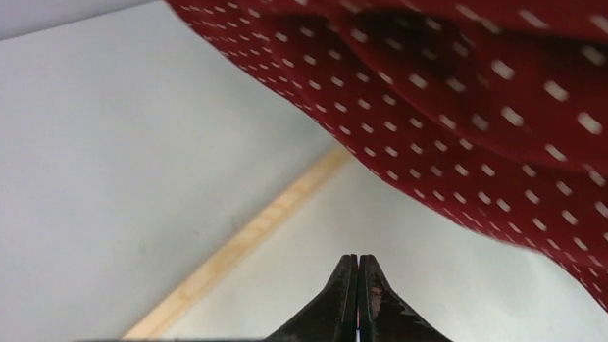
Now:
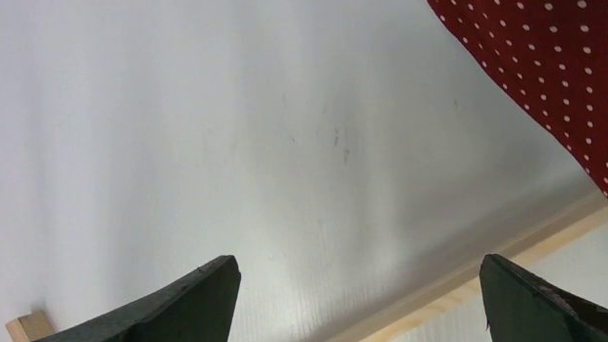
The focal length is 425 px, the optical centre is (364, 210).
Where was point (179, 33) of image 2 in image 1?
[69, 167]
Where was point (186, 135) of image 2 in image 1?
[88, 253]
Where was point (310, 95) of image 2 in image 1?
[197, 195]
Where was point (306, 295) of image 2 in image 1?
out of view
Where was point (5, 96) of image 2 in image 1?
out of view
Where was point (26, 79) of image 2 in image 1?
out of view
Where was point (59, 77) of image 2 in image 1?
out of view
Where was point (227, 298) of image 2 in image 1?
on the gripper
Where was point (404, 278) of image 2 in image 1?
hidden
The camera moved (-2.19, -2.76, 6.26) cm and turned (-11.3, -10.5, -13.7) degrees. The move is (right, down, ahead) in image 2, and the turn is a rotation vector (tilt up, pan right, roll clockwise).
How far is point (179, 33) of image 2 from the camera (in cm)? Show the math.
Same point in image 1: (69, 167)
Lens distortion: small
Corrected for the turn = (69, 167) rotated by (11.3, 10.5, 13.7) degrees = (187, 31)
Disparity in x = 187 − 179 = 8 px, too small to triangulate
Depth ≈ 32.8 cm
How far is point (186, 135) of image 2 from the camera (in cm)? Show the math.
Same point in image 1: (88, 253)
Lens distortion: small
Corrected for the turn = (88, 253) rotated by (11.3, 10.5, 13.7) degrees = (192, 117)
Disparity in y = 117 − 135 = -18 px
Pixels from centre = 117 − 210 = -93 px
Depth = (focal length × move down − pixels from centre × move ahead) ÷ disparity = (425 × (-2.76) − (-93) × 6.26) ÷ (-18) = (-1173 − (-582.18)) ÷ (-18) = -590.82 ÷ (-18) = 32.8 cm
